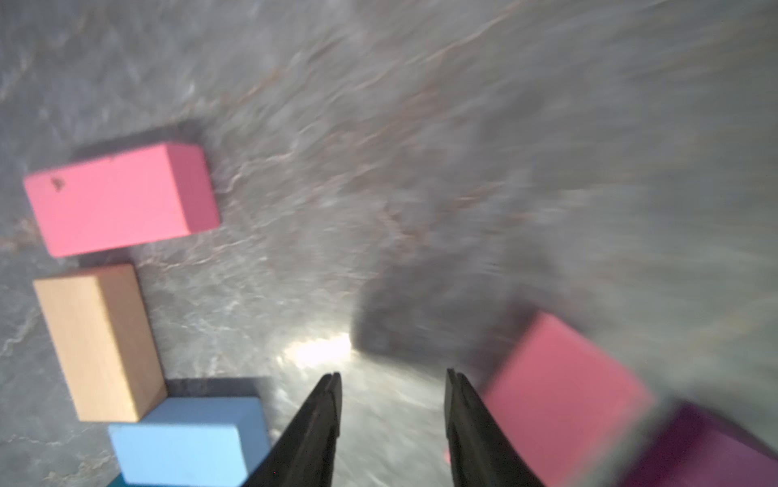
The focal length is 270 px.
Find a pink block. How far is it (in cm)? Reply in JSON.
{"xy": [136, 197], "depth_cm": 8.9}
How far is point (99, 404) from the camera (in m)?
0.11
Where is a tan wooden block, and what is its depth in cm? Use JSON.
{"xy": [93, 308], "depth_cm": 10.2}
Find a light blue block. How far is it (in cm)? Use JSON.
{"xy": [198, 443], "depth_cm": 10.8}
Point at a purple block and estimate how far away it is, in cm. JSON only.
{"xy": [703, 452], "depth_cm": 8.5}
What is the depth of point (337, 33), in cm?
8.7
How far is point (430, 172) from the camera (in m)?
0.09
